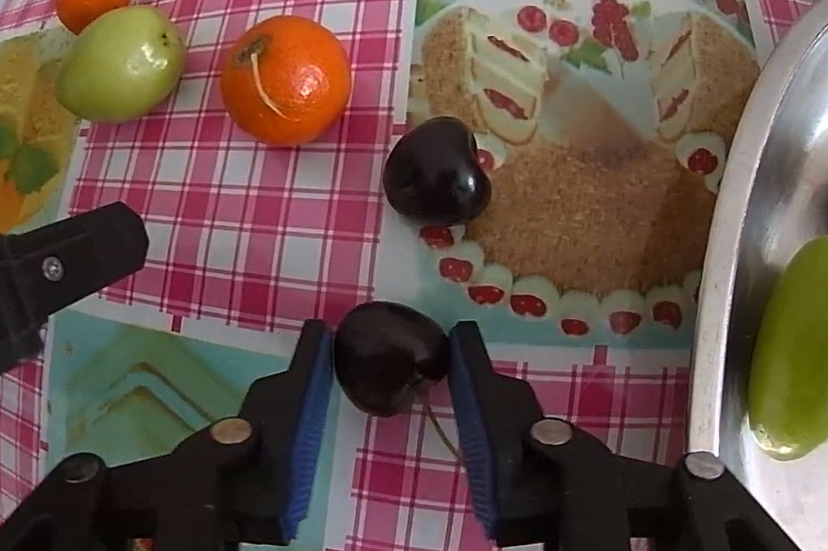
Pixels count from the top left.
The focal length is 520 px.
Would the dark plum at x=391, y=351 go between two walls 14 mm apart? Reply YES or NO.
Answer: NO
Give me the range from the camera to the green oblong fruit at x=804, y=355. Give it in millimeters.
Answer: 83 mm
